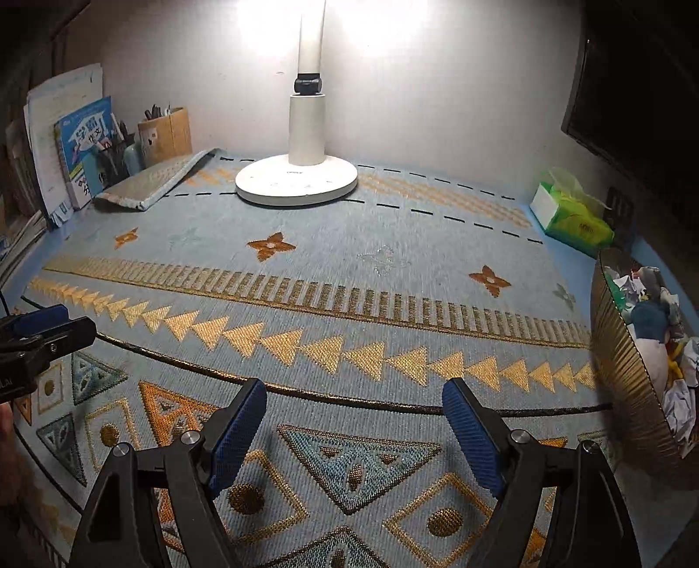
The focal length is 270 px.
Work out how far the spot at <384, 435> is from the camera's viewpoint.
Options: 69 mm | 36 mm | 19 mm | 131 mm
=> 131 mm
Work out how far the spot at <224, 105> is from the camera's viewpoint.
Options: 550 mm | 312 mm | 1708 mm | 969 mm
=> 312 mm
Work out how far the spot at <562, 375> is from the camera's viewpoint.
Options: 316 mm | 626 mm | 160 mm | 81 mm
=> 160 mm
